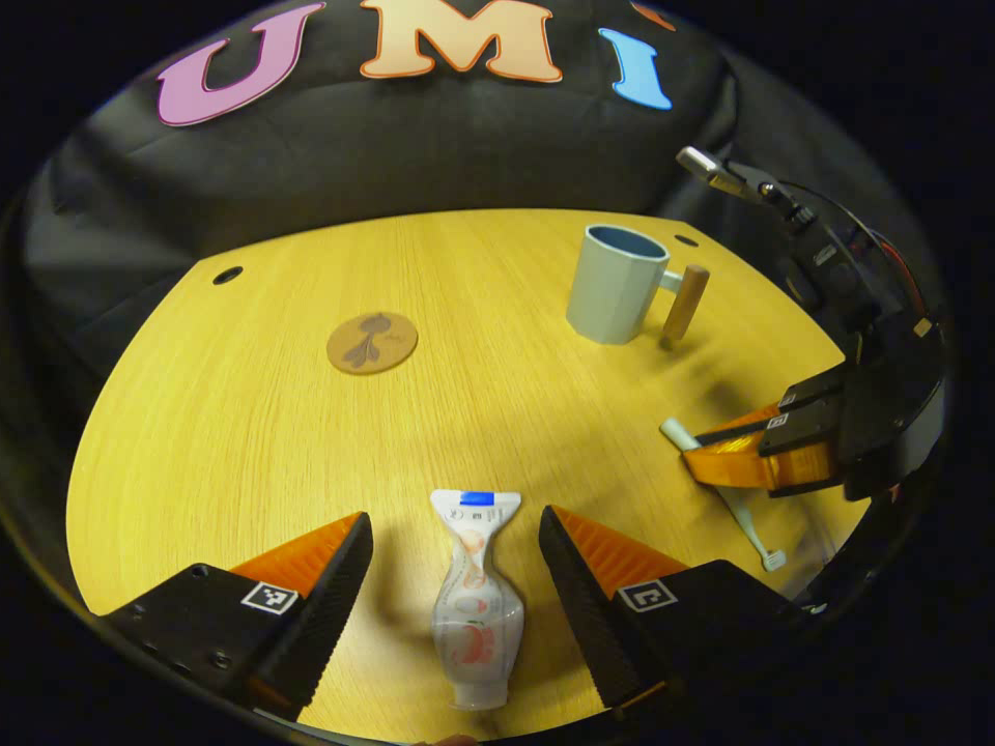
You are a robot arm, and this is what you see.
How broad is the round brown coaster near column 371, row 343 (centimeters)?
About 8.1 cm.

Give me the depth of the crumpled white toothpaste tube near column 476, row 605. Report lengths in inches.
About 4.6 in.

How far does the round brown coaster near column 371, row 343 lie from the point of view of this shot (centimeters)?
About 27.2 cm.

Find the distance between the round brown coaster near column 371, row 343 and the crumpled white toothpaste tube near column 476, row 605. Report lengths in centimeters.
About 23.1 cm.

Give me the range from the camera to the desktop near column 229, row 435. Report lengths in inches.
About 8.2 in.

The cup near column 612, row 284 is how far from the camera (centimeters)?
About 22.6 cm.

